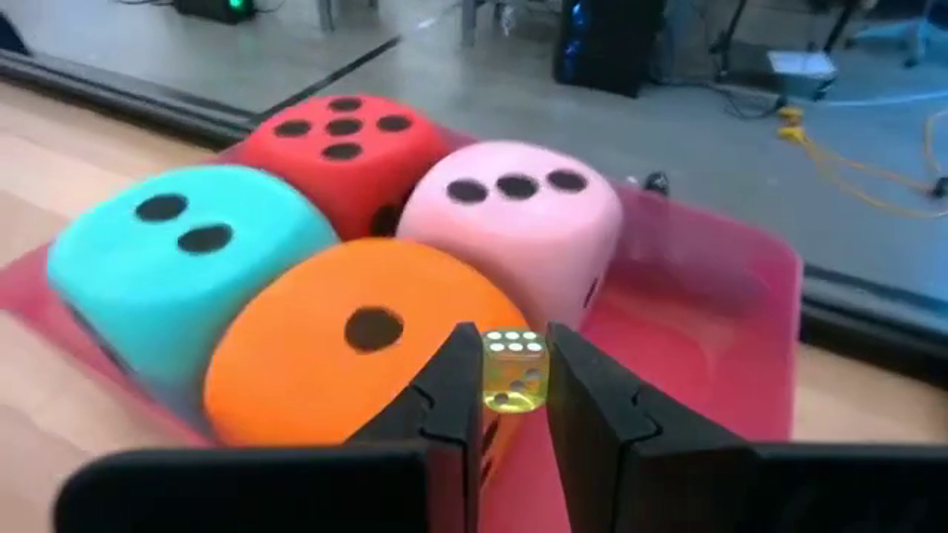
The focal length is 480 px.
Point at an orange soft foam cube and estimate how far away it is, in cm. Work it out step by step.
Pixel: (334, 363)
Edges: (211, 421), (462, 263)
Apparent size = sqrt((462 - 211)^2 + (421 - 263)^2) = 297 px
True size: about 8.2 cm
Distance from the camera = focal length * true size / apparent size = 480 * 8.2 / 297 = 13.3 cm
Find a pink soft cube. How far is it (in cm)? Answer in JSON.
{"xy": [511, 208], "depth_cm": 17.5}
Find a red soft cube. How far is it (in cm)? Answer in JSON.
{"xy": [338, 141], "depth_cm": 20.7}
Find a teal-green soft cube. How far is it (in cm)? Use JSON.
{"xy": [171, 267], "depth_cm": 14.8}
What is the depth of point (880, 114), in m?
2.458
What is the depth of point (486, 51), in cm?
282.9
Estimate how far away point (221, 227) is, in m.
0.161
